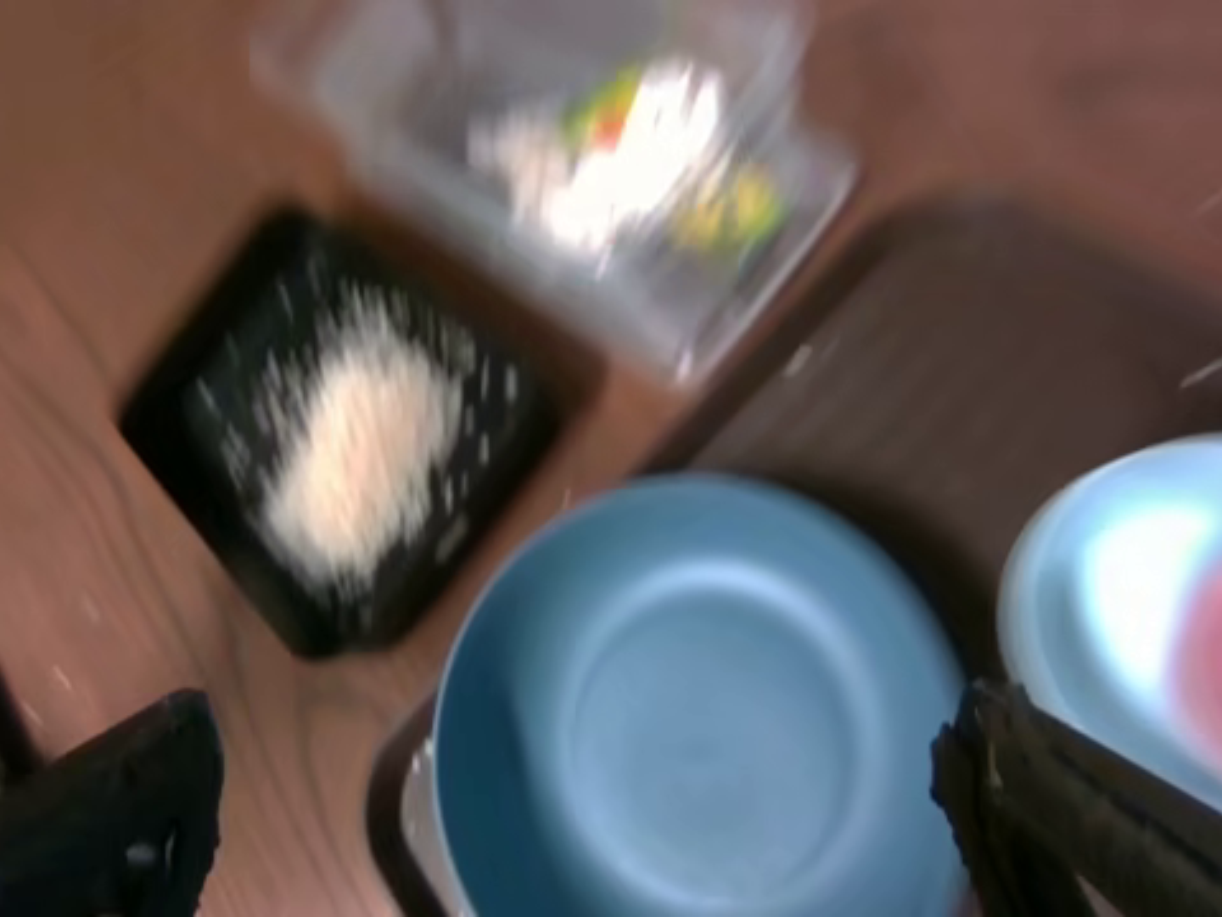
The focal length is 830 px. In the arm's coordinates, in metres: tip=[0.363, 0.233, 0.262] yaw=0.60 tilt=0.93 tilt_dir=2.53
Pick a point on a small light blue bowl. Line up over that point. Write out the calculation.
Small light blue bowl: at (1144, 526)
Going straight down, the gripper lands at: (865, 802)
Error right in the picture ≈ 0.110 m
Error up in the picture ≈ 0.090 m
Picture right, in the arm's axes = (cos(yaw), sin(yaw)) = (cos(0.60), sin(0.60)) = (0.825, 0.565)
Picture up, in the arm's axes = (-sin(yaw), cos(yaw)) = (-0.565, 0.825)
Move = error right * picture right + error up * picture up = 0.110 * (0.825, 0.565) + 0.090 * (-0.565, 0.825) = (0.040, 0.136) m
New position = tip + move = (0.363, 0.233) + (0.040, 0.136) = (0.403, 0.369) m
Distance to move = sqrt(0.040^2 + 0.136^2) = 0.142 m
Lined up already (within 0.02 m)? 0.142 >= 0.02, so no
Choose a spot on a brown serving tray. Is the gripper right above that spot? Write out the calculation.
Brown serving tray: at (991, 357)
Going straight down, the gripper lands at: (865, 802)
Error right in the picture ≈ 0.075 m
Error up in the picture ≈ 0.173 m
Picture right, in the arm's axes = (cos(yaw), sin(yaw)) = (cos(0.60), sin(0.60)) = (0.825, 0.565)
Picture up, in the arm's axes = (-sin(yaw), cos(yaw)) = (-0.565, 0.825)
Move = error right * picture right + error up * picture up = 0.075 * (0.825, 0.565) + 0.173 * (-0.565, 0.825) = (-0.036, 0.185) m
New position = tip + move = (0.363, 0.233) + (-0.036, 0.185) = (0.327, 0.418) m
Distance to move = sqrt((-0.036)^2 + 0.185^2) = 0.188 m
Lined up (within 0.02 m)? 0.188 >= 0.02, so no
